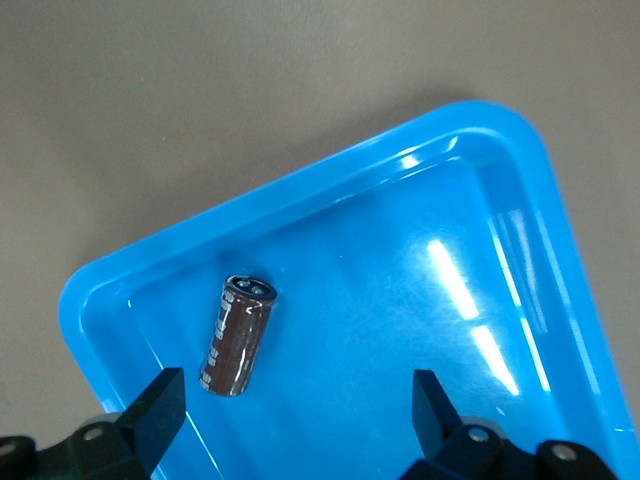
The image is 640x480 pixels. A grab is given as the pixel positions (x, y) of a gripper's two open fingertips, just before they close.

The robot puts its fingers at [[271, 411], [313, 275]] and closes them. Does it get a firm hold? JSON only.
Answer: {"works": false, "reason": "misses"}

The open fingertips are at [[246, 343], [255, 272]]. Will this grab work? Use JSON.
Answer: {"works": false, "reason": "finger_hits_object"}

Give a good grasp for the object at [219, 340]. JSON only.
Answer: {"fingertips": [[202, 317], [285, 341]]}

